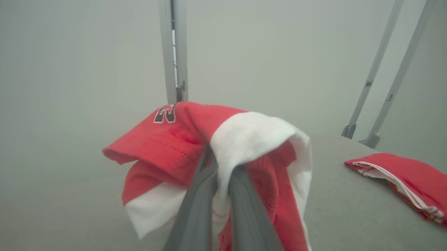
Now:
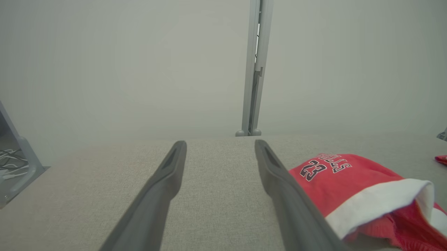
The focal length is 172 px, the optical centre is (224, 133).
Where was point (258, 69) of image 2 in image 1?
[180, 83]
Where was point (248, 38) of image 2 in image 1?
[162, 47]
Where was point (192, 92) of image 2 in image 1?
[100, 112]
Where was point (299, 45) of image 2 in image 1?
[219, 55]
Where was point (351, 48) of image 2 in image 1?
[268, 58]
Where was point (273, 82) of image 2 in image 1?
[198, 94]
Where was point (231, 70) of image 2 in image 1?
[148, 83]
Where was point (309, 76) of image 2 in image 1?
[233, 86]
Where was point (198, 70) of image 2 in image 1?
[105, 86]
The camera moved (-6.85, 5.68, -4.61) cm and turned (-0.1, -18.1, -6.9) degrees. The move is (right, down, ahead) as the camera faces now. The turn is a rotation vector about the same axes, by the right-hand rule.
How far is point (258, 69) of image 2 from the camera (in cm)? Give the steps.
In image 1: (180, 83)
Lens distortion: small
Without the rotation = (180, 83) rotated by (0.1, 18.1, 6.9) degrees = (241, 82)
Parallax in x = 241 − 258 = -17 px
Pixels from centre = 241 − 224 = 17 px
Depth = (focal length × move right − pixels from centre × move ahead) / parallax = (172 × (-6.85) − 17 × (-4.61)) / (-17) = (-1178.2 − (-78.37)) / (-17) = -1099.83 / (-17) = 64.7 cm
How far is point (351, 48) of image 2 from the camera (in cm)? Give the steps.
In image 1: (268, 58)
Lens distortion: small
Without the rotation = (268, 58) rotated by (0.1, 18.1, 6.9) degrees = (344, 56)
Parallax in y = 56 − 48 = 8 px, too small to triangulate
Depth ≈ 61.6 cm
